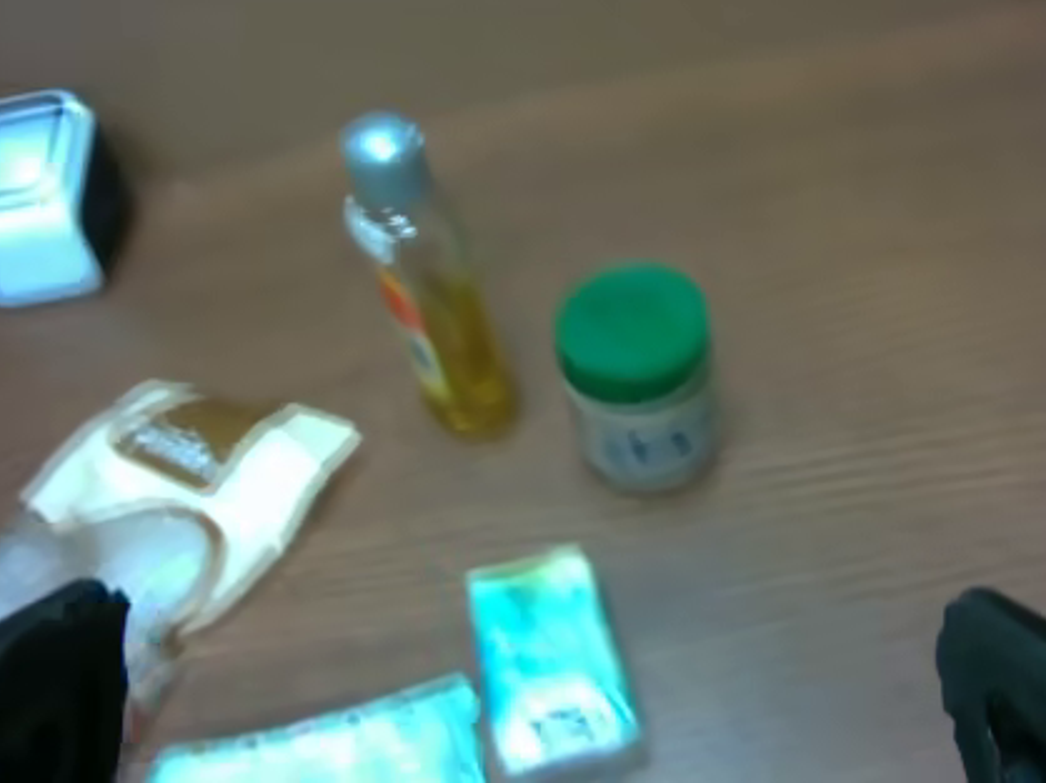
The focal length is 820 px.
<question>Tell me the actual length of the green-lidded jar at <629, 321>. Give it in millimetres. Format: JSON</question>
<answer>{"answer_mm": 101}</answer>
<question>check: width of the bottle at <401, 221> < 88 millimeters? Format: JSON</question>
<answer>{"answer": true}</answer>
<question>What would you say the width of the green-lidded jar at <629, 321> is? Give it in millimetres. Format: JSON</question>
<answer>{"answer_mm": 59}</answer>
<question>What is the Euclidean distance between the green-lidded jar at <629, 321> and the bottle at <401, 221>? Give it in millimetres. Format: JSON</question>
<answer>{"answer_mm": 102}</answer>
